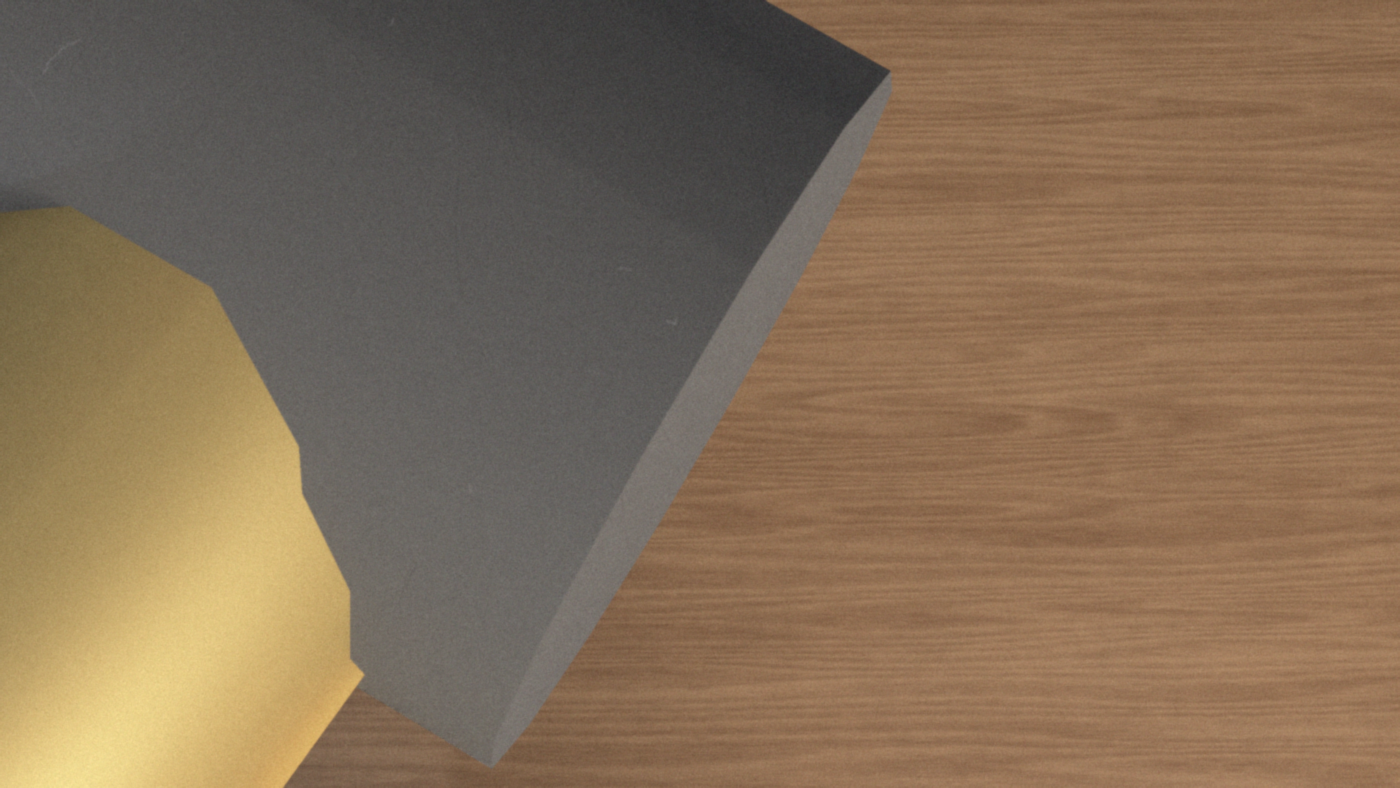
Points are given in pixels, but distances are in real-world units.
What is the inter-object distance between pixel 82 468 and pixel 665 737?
1.362m

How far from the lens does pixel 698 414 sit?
191 millimetres

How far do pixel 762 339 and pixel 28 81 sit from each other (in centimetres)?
10.0

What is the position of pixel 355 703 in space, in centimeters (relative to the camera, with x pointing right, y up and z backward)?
(-28.8, -25.9, -148.4)

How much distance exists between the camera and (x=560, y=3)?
16.4 centimetres

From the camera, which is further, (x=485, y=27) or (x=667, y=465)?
(x=667, y=465)

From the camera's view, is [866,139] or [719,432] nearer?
[866,139]

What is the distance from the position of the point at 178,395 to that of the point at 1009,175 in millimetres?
1446

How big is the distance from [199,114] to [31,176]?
0.65 inches

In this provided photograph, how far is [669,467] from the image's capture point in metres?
0.193

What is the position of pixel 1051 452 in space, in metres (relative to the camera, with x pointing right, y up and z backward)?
(0.301, -0.050, -1.517)

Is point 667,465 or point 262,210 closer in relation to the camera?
point 262,210

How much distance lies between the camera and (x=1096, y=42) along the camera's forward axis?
1569 mm

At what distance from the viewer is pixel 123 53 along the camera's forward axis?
0.156 m

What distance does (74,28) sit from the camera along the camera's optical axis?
15.7 cm

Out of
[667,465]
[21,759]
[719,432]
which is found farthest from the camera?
[719,432]

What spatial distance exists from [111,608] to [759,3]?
0.282 ft

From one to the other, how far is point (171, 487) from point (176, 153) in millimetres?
29

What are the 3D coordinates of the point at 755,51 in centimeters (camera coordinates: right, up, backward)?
(0.5, 3.3, -17.0)

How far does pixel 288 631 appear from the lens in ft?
0.528

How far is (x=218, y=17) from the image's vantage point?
157 mm

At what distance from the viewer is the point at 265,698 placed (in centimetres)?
16.0

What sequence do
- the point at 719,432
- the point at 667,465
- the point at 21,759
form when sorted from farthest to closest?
1. the point at 719,432
2. the point at 667,465
3. the point at 21,759
